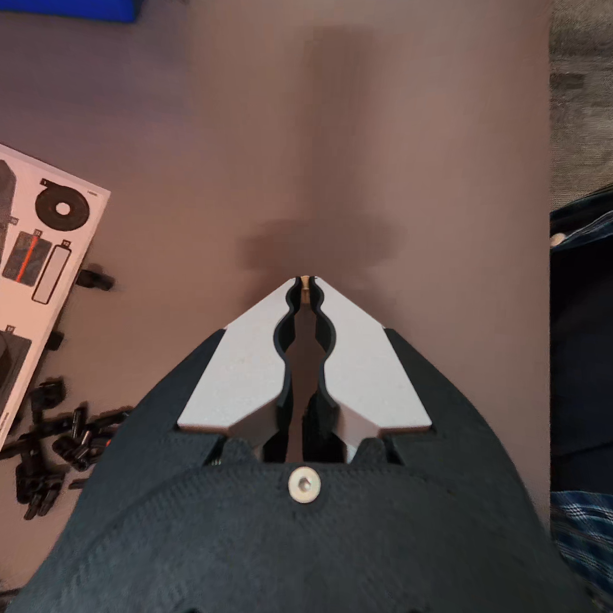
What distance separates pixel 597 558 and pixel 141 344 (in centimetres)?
34.0

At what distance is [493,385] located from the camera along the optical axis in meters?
0.18

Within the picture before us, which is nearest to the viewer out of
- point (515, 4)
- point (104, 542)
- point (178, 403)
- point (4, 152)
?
point (104, 542)

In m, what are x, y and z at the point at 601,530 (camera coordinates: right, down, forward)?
(0.200, 0.152, 0.174)

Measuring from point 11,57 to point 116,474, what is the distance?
208 millimetres

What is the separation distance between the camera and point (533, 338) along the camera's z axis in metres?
0.18

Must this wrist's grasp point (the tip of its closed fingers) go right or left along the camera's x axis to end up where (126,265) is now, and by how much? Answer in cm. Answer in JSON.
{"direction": "left", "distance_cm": 10.1}

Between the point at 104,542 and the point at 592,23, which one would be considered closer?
the point at 104,542

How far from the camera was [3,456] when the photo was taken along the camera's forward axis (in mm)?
137

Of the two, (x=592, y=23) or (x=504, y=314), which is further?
(x=592, y=23)

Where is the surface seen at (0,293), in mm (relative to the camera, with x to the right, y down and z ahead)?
(-159, -7, 133)

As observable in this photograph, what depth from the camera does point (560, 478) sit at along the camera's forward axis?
192 millimetres

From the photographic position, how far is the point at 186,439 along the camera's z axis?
61mm

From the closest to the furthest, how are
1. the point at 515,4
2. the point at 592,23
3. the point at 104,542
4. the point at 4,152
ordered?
the point at 104,542 < the point at 4,152 < the point at 515,4 < the point at 592,23

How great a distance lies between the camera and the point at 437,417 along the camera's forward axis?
0.07m

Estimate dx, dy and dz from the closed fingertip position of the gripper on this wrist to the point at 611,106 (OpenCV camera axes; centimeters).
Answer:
(118.2, -75.9, 84.5)

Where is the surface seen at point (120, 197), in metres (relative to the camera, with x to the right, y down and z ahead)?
(-0.102, -0.060, 0.141)

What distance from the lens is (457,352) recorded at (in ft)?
0.57

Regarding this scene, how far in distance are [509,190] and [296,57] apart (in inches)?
6.19

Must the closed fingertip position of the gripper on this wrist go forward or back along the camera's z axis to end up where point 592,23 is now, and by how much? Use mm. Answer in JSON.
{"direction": "forward", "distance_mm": 812}

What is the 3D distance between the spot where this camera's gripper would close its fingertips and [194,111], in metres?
0.11

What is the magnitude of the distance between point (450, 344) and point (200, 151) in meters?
0.20

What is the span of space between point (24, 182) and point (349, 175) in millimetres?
175

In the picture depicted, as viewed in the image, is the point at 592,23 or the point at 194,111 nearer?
the point at 194,111

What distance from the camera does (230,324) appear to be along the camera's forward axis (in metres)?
0.10

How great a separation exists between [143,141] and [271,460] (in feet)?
0.66

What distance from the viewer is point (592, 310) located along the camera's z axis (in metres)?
0.18
